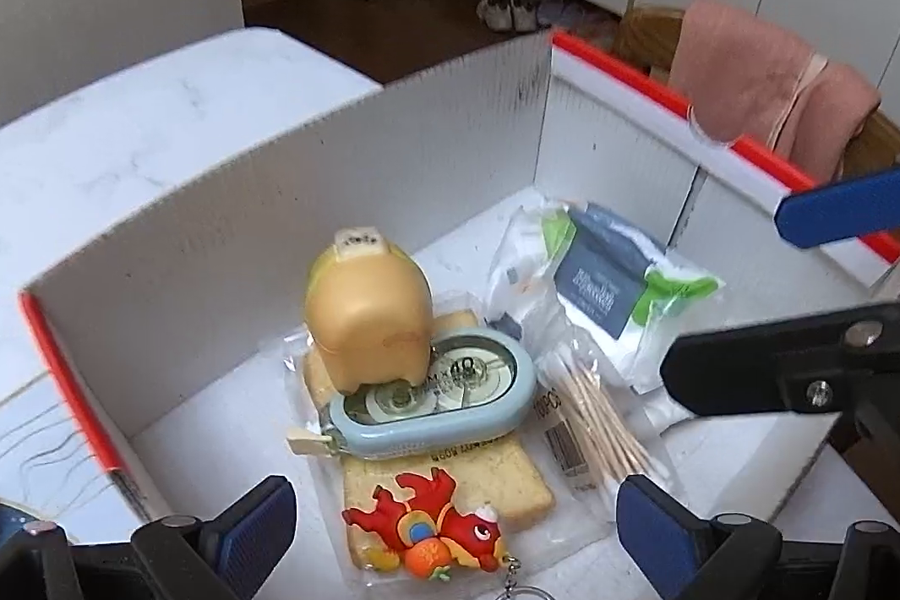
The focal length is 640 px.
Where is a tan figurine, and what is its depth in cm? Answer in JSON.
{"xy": [368, 318], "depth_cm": 22.2}
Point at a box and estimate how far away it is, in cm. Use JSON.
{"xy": [262, 195], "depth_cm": 24.6}
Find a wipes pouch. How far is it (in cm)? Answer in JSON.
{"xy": [604, 288], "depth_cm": 27.4}
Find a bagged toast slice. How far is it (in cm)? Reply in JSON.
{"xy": [465, 491], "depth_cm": 24.0}
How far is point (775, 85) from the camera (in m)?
0.503
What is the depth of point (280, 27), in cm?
212.0
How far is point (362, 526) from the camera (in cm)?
21.4
